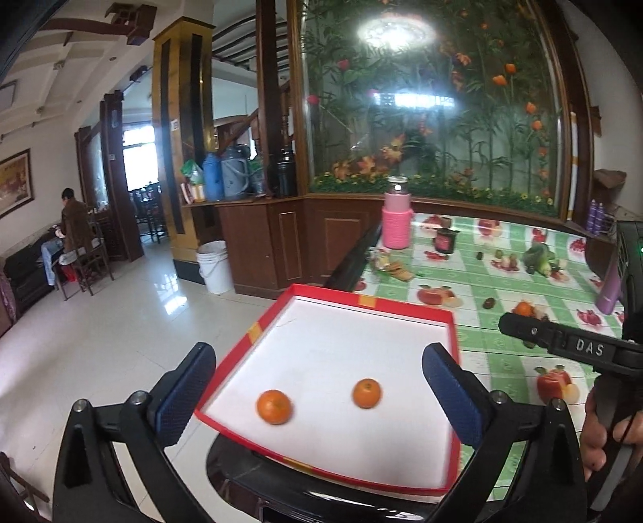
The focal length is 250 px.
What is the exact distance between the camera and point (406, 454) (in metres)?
0.177

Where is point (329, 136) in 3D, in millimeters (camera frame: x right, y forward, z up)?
(66, 1394, 846)

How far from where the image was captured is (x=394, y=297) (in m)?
0.434

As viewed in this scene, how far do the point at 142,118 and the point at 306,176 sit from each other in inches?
177.92

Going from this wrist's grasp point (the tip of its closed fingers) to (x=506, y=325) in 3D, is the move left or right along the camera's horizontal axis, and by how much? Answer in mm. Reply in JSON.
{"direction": "right", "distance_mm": 144}

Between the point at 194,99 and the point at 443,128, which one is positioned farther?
the point at 194,99

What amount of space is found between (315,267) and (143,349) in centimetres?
135.3

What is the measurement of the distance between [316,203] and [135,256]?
2903 mm

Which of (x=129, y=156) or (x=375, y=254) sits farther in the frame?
(x=129, y=156)

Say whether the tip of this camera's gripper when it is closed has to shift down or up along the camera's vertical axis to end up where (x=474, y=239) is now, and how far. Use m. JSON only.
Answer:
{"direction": "up", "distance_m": 0.133}

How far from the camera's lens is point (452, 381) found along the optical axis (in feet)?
0.249

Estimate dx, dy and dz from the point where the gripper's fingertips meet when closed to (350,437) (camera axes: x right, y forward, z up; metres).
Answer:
(0.030, 0.069, -0.124)

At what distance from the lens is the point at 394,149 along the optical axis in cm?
126.6

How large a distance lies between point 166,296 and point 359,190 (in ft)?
5.938

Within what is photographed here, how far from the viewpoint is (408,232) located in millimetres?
610

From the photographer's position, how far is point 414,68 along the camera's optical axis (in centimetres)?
99.6

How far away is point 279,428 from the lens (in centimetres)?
20.9

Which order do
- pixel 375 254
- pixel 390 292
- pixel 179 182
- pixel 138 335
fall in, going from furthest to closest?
1. pixel 179 182
2. pixel 138 335
3. pixel 375 254
4. pixel 390 292

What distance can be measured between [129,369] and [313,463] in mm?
1576

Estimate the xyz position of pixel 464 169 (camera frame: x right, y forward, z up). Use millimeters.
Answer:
(874, 1212, 617)

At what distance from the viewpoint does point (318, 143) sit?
1.435 meters

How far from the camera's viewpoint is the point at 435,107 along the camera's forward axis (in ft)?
3.571

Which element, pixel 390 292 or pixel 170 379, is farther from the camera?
pixel 390 292

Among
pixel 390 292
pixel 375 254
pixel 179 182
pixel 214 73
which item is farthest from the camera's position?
pixel 214 73

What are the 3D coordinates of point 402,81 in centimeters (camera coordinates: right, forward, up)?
(48.6, 106.8, 110.5)

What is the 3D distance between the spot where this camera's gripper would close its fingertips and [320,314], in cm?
24.8

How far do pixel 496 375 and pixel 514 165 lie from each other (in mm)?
1514
